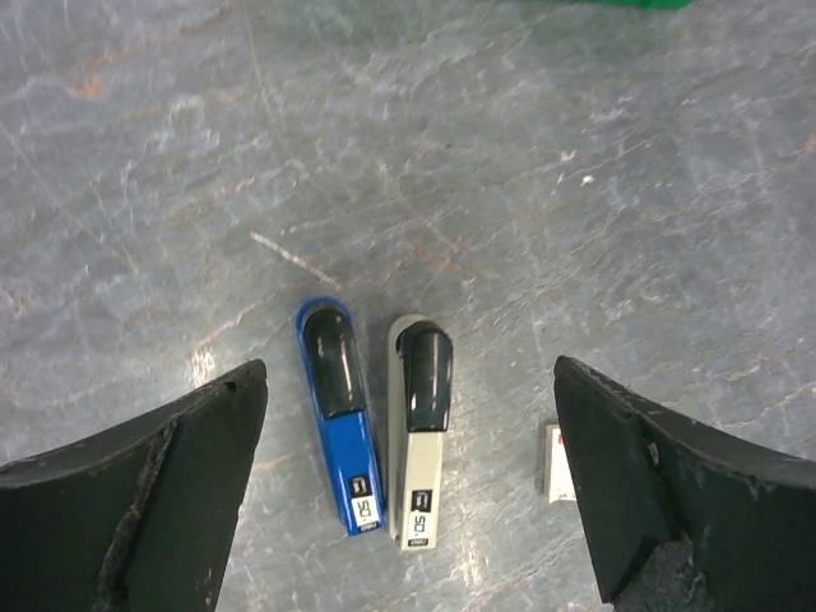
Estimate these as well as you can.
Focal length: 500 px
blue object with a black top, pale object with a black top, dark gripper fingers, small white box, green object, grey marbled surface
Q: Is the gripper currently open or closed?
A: The gripper is open.
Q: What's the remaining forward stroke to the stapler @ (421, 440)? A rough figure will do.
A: About 54 mm.
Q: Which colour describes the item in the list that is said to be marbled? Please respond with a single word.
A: Grey
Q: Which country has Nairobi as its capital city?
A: Kenya
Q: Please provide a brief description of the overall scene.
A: Two staplers, one blue and one pale, both with black upper parts, lie side by side on a grey, marbled surface. Two dark gripper fingers extend into view from the lower corners, and a small, pale box is partly hidden by the right finger. Part of a green object is visible at the top edge.
